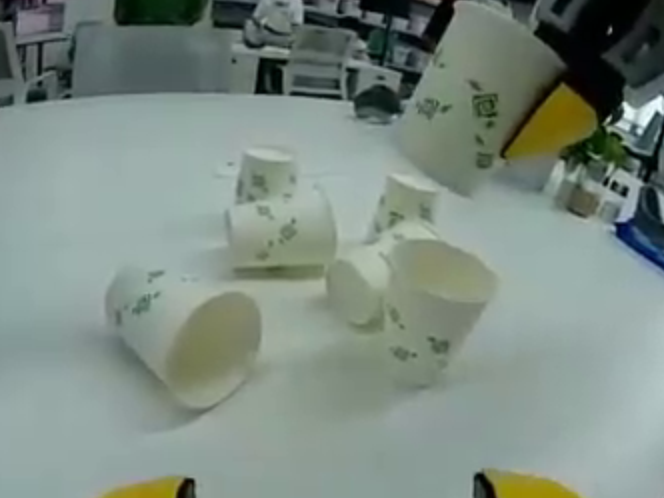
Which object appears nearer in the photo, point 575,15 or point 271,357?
point 575,15

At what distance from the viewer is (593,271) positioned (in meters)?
0.527

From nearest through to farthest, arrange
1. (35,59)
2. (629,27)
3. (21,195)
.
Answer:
(629,27) → (21,195) → (35,59)

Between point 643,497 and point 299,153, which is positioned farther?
point 299,153

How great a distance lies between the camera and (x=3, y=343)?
229mm

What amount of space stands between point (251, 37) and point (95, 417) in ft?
12.888

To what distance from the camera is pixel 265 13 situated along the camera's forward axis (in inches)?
138.49

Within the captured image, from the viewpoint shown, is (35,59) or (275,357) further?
(35,59)

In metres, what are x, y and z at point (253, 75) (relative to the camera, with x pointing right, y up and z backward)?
(-0.532, 1.190, -2.680)

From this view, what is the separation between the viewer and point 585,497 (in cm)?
20.7

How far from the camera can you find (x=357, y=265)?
1.038ft

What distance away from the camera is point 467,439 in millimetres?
244

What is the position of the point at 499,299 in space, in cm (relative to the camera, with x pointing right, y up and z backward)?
(17.0, -4.9, -40.7)

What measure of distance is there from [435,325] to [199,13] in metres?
2.445

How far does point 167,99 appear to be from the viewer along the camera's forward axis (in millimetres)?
955

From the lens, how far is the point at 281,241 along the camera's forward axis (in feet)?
1.135

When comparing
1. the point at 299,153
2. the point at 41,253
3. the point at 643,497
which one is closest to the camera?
the point at 643,497

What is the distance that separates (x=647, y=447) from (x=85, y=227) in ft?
1.846

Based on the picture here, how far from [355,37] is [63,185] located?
9.529 feet

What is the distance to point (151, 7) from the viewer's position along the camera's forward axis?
1.828 m

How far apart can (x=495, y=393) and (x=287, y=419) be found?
0.513ft

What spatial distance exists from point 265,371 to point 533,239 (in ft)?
1.540

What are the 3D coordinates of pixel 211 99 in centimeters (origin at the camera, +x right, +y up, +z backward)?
(-30.8, 39.0, -101.3)
